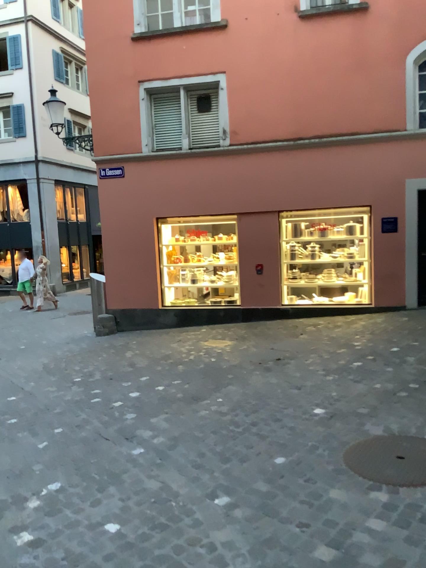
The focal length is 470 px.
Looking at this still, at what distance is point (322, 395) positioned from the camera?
4391 mm

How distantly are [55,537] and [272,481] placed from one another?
127 centimetres

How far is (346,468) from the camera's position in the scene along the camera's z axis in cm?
299

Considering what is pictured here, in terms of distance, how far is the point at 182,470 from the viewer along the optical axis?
3162mm

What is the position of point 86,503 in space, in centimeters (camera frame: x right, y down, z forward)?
(-75, 135, 282)

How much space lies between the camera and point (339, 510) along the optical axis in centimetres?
253

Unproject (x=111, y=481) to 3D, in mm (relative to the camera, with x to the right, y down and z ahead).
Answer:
(-660, 1330, 3088)

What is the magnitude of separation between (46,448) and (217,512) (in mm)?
1798

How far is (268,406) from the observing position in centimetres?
425

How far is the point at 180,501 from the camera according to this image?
9.06 feet

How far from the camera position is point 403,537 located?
2.25 m

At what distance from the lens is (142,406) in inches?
184

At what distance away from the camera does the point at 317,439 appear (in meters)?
3.45

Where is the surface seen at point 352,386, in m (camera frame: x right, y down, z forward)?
(1.35, 1.04, 4.53)
